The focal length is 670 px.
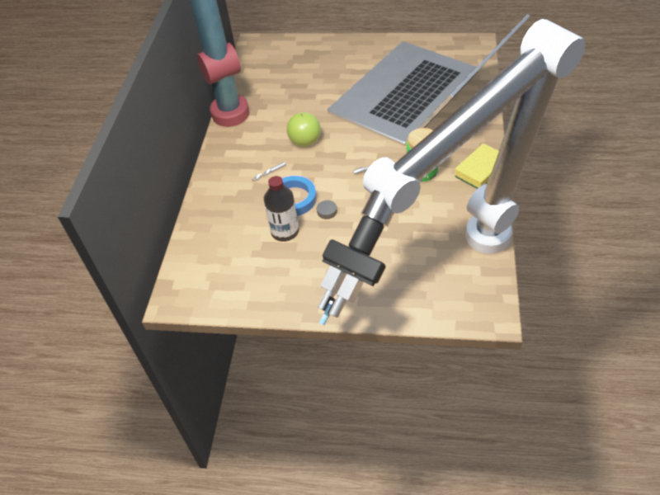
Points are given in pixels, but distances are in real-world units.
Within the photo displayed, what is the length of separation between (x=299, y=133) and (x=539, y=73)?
0.633 m

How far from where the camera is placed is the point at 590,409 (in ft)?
6.351

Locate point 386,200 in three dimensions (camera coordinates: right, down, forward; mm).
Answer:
(98, -82, 1164)

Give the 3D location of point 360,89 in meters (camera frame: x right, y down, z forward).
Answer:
(0.081, -0.413, 1.751)

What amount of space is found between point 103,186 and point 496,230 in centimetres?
75.1

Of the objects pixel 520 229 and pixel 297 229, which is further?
pixel 520 229

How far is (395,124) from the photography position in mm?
1651

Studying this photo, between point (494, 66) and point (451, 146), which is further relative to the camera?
point (494, 66)

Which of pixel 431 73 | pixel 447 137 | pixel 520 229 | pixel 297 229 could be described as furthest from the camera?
pixel 520 229

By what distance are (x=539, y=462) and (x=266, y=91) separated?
125.8 cm

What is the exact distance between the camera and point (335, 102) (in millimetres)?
1723

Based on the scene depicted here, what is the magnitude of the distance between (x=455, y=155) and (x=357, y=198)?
0.266 m

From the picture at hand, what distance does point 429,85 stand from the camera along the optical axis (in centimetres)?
174.0

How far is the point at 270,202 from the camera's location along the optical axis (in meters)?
1.368

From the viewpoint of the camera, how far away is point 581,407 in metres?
1.941

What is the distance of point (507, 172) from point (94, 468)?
1.442 meters

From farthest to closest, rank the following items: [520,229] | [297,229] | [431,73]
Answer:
[520,229] → [431,73] → [297,229]

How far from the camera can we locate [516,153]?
1.229 m

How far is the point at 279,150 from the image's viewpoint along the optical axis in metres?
1.639

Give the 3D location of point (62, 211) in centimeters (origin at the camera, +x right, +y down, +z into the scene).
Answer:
(-44.0, -5.9, 110.2)

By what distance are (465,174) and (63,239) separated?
1657 millimetres

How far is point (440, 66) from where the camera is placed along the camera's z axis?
1.789 meters
